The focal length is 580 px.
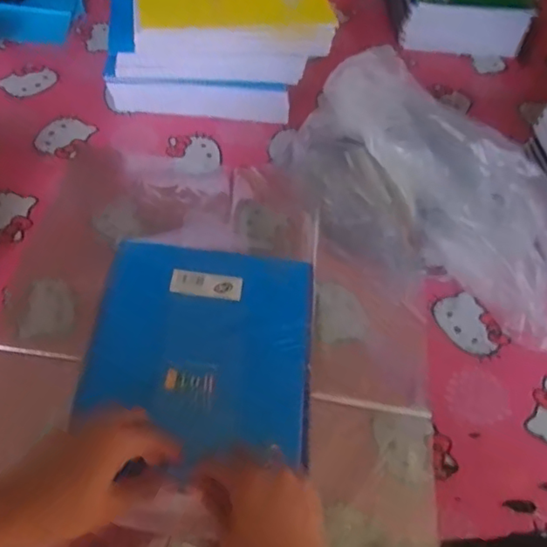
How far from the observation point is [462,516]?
547mm

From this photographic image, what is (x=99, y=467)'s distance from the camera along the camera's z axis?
0.399 m

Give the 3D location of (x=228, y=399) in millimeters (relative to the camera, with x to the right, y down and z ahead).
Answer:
(-41, 113, 524)

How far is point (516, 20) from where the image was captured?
0.987m

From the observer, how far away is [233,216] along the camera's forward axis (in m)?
0.738

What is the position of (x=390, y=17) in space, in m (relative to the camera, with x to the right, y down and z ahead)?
(0.229, -0.505, 1.151)

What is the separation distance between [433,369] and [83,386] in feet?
1.198

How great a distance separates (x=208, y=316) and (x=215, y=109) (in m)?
0.383

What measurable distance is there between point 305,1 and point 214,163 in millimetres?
265

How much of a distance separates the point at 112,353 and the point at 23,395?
11.8 cm

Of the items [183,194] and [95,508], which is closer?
[95,508]

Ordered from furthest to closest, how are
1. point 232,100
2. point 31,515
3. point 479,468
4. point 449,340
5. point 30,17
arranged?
1. point 30,17
2. point 232,100
3. point 449,340
4. point 479,468
5. point 31,515

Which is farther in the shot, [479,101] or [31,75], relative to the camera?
[479,101]

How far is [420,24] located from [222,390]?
0.757 m

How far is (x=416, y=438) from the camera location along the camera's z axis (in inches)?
23.12

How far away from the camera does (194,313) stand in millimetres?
570

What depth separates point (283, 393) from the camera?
53.5 centimetres

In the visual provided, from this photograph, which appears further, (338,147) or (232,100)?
(232,100)

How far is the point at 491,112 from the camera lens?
36.83 inches

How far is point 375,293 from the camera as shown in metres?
0.694

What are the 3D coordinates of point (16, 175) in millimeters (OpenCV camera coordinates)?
(-328, -124, 719)

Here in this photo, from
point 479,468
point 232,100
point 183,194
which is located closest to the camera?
point 479,468

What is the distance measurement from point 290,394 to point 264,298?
4.18 inches
